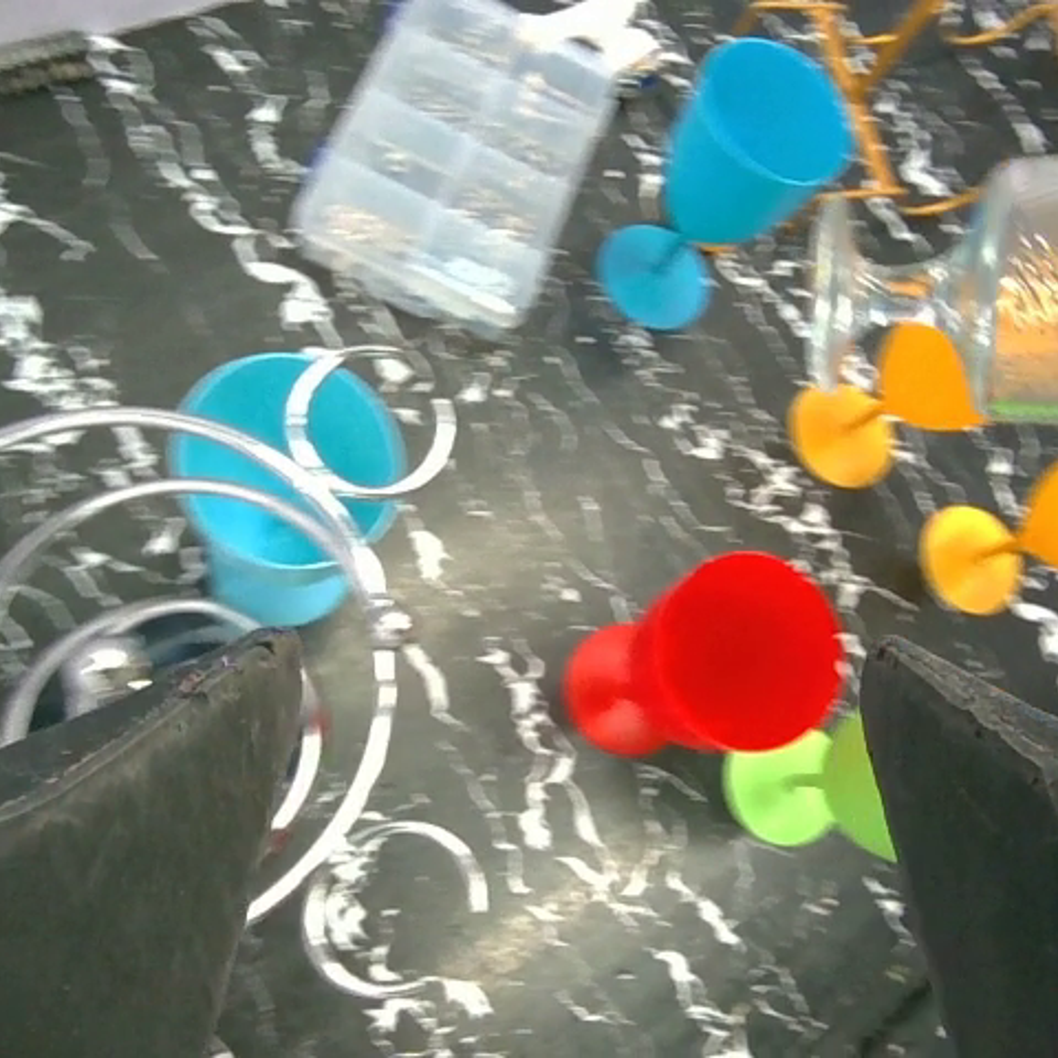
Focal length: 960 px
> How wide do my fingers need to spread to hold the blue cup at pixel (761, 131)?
around 8.2 centimeters
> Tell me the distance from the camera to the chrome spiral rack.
around 44.4 centimeters
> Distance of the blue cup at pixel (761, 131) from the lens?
around 51.2 centimeters
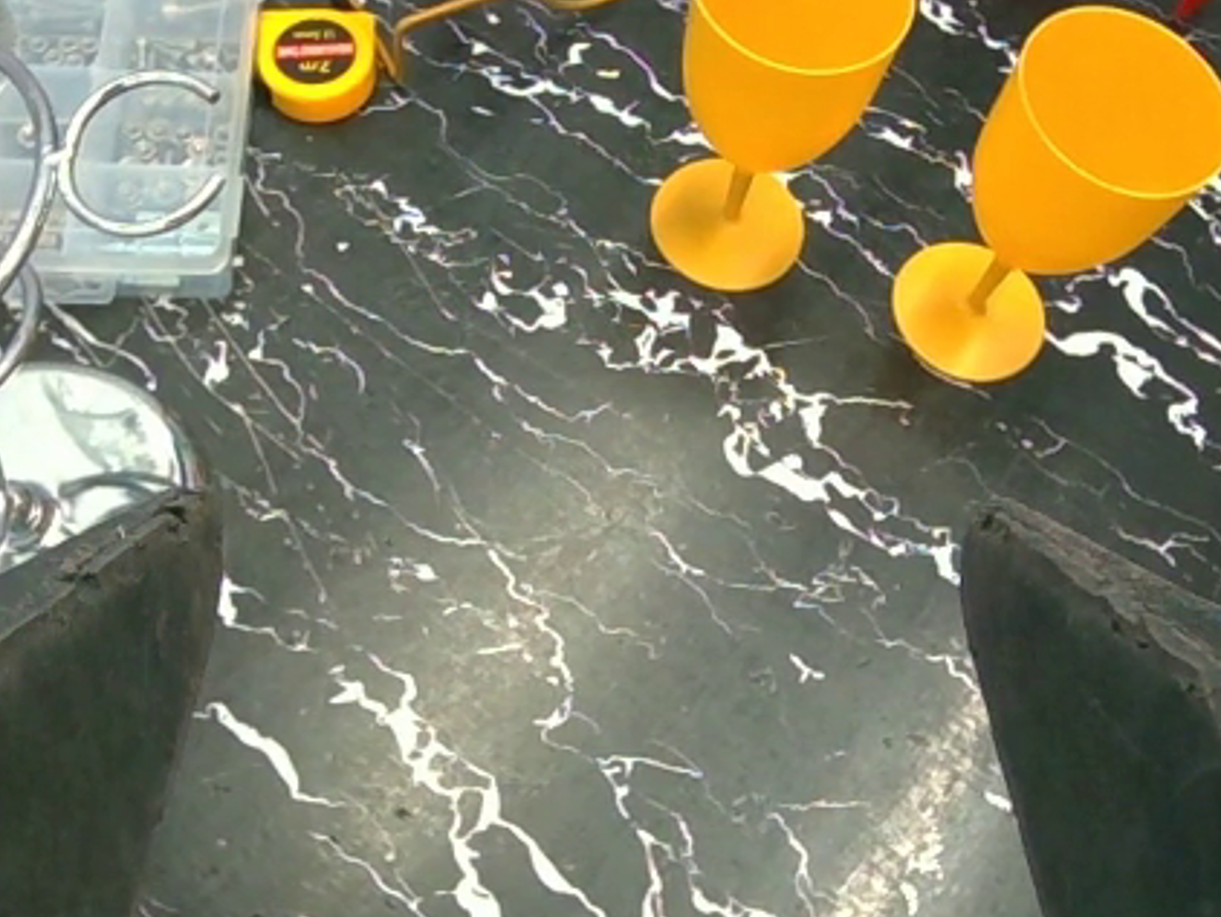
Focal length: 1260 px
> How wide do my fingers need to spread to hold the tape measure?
around 5.7 centimeters
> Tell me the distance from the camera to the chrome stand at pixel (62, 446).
around 51.4 centimeters
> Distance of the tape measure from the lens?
around 61.0 centimeters
